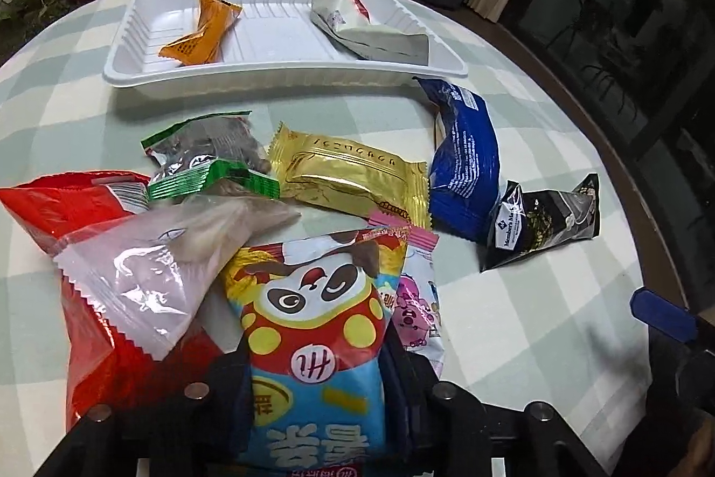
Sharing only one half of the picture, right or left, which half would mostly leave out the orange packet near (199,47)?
right
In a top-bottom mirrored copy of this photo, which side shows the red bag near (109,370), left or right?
left
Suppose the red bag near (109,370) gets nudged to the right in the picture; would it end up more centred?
yes
